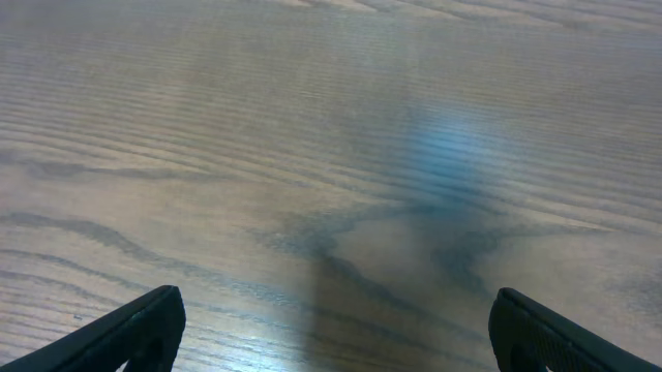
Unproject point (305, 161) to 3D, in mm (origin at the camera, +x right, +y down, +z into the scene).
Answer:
(-20, -18, 242)

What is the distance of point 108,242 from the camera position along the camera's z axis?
22.5 cm

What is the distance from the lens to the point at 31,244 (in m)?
0.23

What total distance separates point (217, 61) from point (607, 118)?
1.012ft

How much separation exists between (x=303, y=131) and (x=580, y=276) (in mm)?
203

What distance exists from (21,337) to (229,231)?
13.7 centimetres

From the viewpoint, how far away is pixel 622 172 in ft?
0.74

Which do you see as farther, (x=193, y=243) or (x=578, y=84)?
(x=578, y=84)

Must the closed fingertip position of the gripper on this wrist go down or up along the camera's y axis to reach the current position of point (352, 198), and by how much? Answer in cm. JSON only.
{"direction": "up", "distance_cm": 2.5}

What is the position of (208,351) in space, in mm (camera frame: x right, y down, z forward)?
(-73, 96, 194)

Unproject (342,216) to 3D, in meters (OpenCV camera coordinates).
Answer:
(0.006, 0.020, 0.224)

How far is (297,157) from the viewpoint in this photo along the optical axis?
9.60 inches

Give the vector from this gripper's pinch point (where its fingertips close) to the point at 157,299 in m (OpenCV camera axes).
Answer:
(-0.044, -0.005, -0.010)

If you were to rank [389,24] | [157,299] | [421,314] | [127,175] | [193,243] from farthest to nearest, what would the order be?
[389,24] → [127,175] → [193,243] → [421,314] → [157,299]

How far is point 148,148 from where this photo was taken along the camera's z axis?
0.25 metres

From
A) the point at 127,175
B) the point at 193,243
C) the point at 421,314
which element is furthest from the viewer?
the point at 127,175

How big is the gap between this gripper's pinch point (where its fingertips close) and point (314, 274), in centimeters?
11.6

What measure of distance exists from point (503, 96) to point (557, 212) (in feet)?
0.31

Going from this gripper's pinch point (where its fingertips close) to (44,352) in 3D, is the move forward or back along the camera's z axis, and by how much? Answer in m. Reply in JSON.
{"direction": "back", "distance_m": 0.036}

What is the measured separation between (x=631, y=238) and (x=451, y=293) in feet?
0.39

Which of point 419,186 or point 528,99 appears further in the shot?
point 528,99

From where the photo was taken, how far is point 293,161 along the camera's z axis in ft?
0.80

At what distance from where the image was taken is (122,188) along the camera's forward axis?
0.24 m

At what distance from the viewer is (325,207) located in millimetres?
227

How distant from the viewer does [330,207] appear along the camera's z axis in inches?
8.92

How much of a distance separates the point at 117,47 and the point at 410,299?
0.33 m

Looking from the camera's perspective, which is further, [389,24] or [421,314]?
[389,24]
